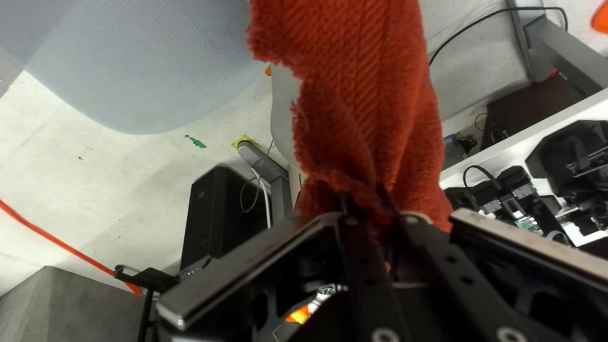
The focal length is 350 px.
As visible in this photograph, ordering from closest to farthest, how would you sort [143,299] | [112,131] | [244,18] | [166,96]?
[244,18] → [166,96] → [112,131] → [143,299]

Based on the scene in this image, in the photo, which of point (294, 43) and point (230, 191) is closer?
point (294, 43)

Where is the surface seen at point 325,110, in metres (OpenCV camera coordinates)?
(0.010, -0.026, 0.148)

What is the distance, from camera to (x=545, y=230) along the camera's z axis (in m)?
0.69

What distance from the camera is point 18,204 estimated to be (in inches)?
56.91

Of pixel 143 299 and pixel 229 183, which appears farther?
pixel 143 299

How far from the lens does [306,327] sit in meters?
0.08

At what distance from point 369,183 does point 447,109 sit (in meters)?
1.35

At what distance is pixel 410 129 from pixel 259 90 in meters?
1.09

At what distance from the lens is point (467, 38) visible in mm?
1164

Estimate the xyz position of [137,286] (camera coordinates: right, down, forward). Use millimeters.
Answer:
(-911, 635, 1916)

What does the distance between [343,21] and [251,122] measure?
1178mm

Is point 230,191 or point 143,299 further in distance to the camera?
point 143,299

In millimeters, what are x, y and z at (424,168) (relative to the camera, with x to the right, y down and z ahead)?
(58, -1, 167)

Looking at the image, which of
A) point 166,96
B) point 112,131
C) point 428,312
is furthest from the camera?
point 112,131

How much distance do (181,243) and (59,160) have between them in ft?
2.29

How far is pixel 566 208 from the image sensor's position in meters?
0.73

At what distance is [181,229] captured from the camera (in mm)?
1710

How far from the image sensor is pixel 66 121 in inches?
47.32

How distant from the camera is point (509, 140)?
0.69 metres

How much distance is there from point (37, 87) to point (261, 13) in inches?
49.83

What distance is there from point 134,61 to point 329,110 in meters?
0.61

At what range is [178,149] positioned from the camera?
53.38 inches
